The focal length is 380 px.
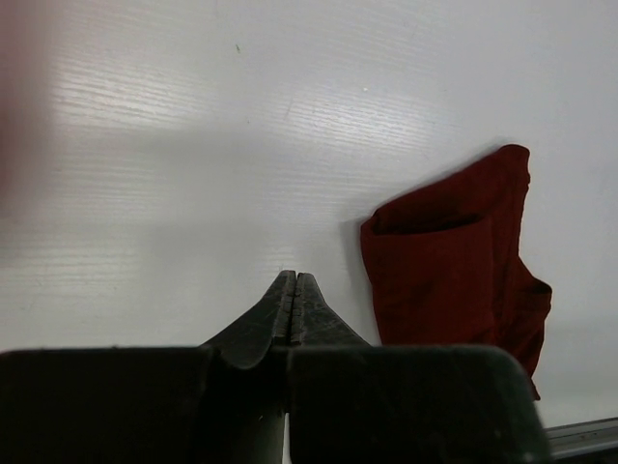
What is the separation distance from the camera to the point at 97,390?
1.24 inches

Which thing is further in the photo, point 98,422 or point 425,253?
point 425,253

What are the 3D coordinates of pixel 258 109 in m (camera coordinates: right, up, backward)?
(-0.036, 0.085, -0.251)

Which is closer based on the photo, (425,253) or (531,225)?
(425,253)

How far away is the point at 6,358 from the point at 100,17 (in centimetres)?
24.3

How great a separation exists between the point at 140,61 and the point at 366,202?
0.178m

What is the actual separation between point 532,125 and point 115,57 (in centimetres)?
32.1

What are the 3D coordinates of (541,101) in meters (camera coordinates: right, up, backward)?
(0.195, 0.115, -0.317)

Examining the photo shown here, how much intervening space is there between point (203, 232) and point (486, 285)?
23.9 centimetres

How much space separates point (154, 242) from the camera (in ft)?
0.828

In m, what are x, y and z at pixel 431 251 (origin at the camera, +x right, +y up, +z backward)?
(0.095, -0.011, -0.301)

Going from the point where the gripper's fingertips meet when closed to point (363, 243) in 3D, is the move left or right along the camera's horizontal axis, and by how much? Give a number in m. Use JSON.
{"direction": "right", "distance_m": 0.045}

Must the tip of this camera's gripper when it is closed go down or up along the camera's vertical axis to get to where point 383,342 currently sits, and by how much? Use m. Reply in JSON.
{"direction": "down", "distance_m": 0.073}

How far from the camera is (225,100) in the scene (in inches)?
9.57

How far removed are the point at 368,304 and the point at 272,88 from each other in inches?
7.20

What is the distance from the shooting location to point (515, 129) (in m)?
0.316

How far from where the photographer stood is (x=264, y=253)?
27.7 centimetres

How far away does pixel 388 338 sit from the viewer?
1.041 ft

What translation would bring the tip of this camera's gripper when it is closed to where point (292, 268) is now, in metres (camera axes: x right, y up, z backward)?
(-0.009, -0.007, -0.138)

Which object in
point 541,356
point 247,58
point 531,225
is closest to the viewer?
point 247,58

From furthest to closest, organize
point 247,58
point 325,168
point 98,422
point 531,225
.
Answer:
point 531,225
point 325,168
point 247,58
point 98,422

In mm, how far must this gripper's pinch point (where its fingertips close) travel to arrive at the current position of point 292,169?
135

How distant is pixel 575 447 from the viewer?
1.507ft

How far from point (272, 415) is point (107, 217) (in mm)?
215

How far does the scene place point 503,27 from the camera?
28.9 cm

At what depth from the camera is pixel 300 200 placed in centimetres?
27.6

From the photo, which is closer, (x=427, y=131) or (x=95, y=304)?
(x=95, y=304)
